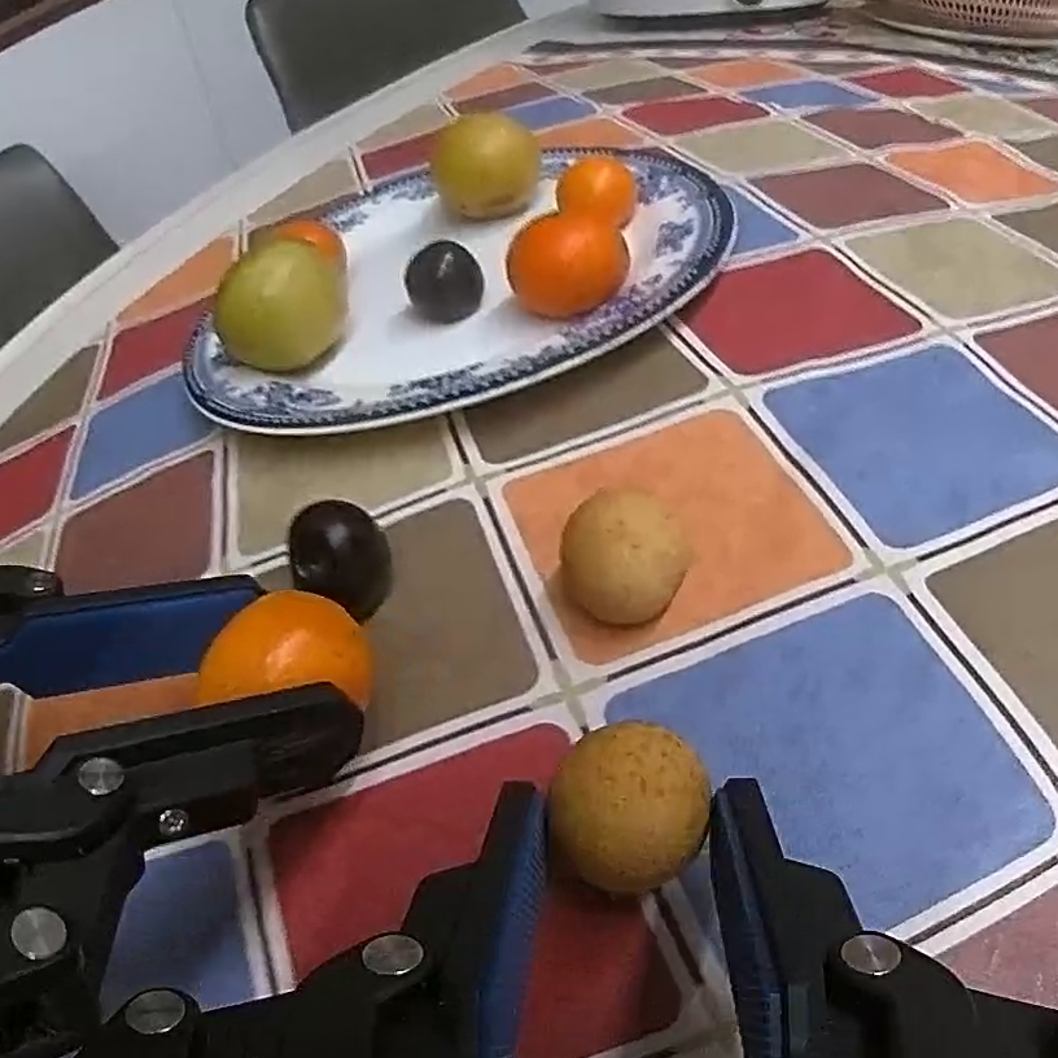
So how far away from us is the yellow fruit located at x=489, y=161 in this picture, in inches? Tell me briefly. Roughly 11.4 in from the viewpoint.
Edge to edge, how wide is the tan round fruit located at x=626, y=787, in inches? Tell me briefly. Looks like 0.9 in.
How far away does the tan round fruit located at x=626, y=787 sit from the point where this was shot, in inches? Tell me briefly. About 4.5 in from the camera.
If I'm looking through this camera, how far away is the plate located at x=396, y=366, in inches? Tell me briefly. 9.7 in from the camera.
